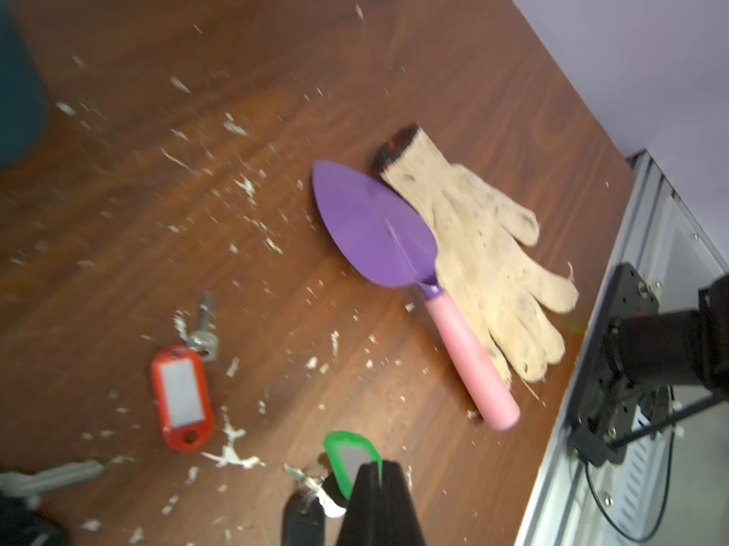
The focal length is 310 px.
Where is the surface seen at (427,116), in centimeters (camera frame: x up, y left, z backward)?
(13.1, -5.7, -28.8)

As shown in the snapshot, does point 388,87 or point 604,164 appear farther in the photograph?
point 604,164

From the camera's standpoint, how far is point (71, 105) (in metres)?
0.17

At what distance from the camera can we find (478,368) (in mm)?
206

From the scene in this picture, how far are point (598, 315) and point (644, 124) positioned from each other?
319mm

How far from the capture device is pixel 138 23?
0.20 meters

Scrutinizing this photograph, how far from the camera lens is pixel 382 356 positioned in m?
0.21

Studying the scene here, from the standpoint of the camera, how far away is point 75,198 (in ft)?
0.53

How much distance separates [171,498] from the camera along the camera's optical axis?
0.468 feet

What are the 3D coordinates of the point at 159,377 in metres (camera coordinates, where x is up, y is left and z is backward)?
(-0.048, 0.100, -0.149)

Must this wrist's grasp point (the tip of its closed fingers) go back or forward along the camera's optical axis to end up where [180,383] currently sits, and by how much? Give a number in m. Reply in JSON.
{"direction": "forward", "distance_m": 0.060}

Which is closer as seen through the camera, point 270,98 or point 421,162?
point 270,98

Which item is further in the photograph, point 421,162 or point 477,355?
point 421,162

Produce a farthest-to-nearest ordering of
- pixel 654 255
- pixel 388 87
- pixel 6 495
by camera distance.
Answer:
pixel 654 255, pixel 388 87, pixel 6 495

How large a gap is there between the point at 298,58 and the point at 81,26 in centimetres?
12.4

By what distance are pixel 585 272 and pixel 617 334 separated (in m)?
0.07

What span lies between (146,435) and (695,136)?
0.68 meters

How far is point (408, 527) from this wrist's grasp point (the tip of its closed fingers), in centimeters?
3.1

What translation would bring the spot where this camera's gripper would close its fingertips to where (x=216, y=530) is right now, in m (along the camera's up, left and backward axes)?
(-0.063, 0.076, -0.055)

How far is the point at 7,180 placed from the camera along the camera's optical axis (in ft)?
0.50

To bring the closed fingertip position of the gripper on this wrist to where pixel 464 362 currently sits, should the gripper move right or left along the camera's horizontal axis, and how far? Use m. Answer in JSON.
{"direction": "right", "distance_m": 0.067}

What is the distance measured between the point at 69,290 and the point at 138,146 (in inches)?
3.16

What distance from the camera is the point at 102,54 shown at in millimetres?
184

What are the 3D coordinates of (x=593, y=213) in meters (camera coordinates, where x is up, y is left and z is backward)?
(0.066, -0.278, -0.372)

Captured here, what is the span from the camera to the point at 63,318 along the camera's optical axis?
14.5 centimetres

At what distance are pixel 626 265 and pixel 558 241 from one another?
4.04 inches

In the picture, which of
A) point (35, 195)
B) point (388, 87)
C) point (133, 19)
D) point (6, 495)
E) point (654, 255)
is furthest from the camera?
point (654, 255)
